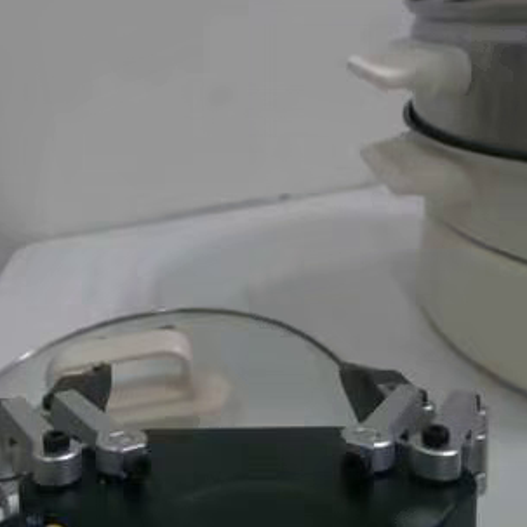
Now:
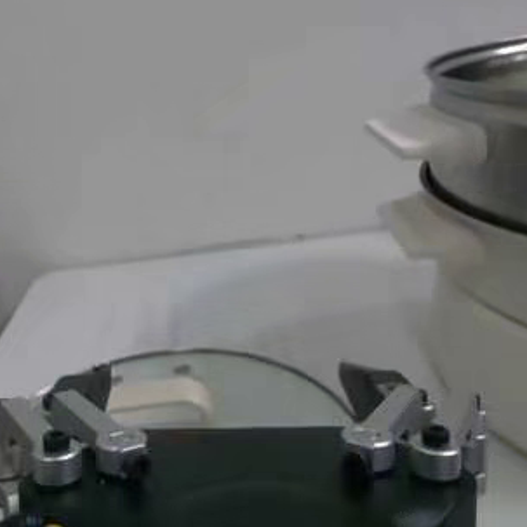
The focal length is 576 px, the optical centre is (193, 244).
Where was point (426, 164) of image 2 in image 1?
[410, 103]
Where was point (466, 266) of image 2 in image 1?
[454, 202]
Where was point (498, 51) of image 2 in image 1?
out of view
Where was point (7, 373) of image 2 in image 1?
out of view
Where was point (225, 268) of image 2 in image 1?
[209, 231]
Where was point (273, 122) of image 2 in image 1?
[254, 79]
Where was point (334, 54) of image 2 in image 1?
[314, 6]
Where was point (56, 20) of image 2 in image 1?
out of view
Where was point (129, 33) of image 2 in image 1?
out of view
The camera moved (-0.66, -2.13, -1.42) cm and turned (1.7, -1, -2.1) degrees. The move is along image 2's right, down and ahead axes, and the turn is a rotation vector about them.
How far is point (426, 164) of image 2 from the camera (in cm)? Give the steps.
Match in image 1: (410, 103)
Lens distortion: small
Without the rotation = (410, 103) rotated by (-1.7, 1, 2.1) degrees = (425, 128)
Parallax in y = 128 − 164 = -36 px
Pixels from centre = 128 − 244 = -116 px
Depth = (focal length × move down − pixels from centre × move ahead) / parallax = (576 × (-2.13) − (-116) × (-1.42)) / (-36) = (-1226.88 − 164.72) / (-36) = -1391.6 / (-36) = 38.7 cm
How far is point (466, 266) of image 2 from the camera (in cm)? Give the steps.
Match in image 1: (454, 202)
Lens distortion: small
Without the rotation = (454, 202) rotated by (-1.7, 1, 2.1) degrees = (467, 229)
Parallax in y = 229 − 266 = -37 px
Pixels from centre = 229 − 244 = -15 px
Depth = (focal length × move down − pixels from centre × move ahead) / parallax = (576 × (-2.13) − (-15) × (-1.42)) / (-37) = (-1226.88 − 21.3) / (-37) = -1248.18 / (-37) = 33.7 cm
